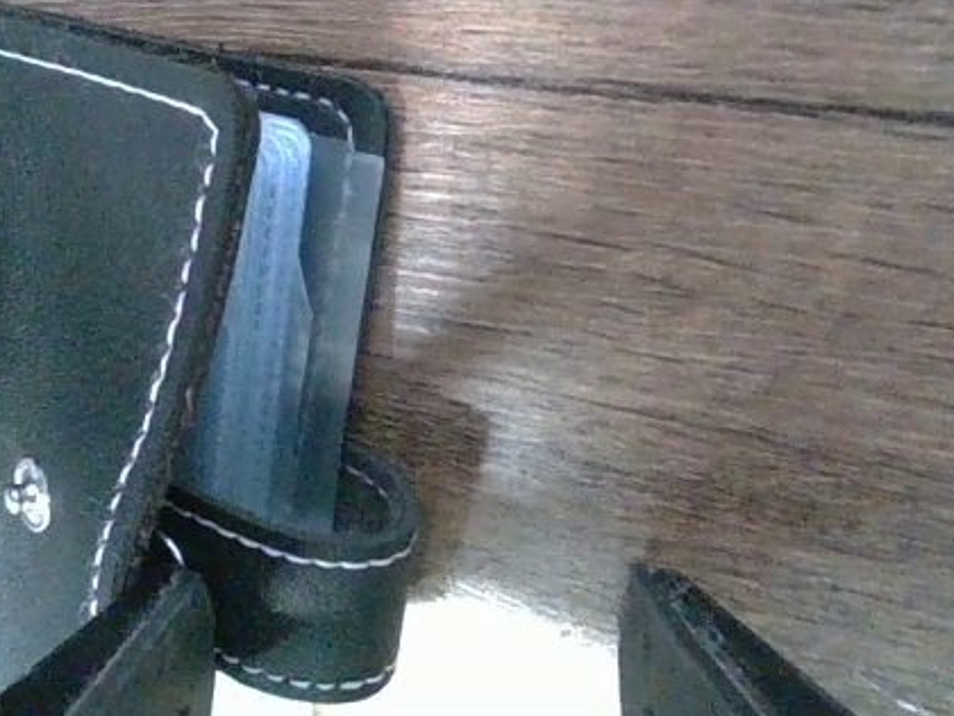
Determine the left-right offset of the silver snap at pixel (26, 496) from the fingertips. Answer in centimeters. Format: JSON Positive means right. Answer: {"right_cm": -4.3}
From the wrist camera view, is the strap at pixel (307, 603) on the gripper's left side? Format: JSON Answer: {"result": true}
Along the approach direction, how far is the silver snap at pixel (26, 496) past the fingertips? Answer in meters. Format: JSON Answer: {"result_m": 0.007}
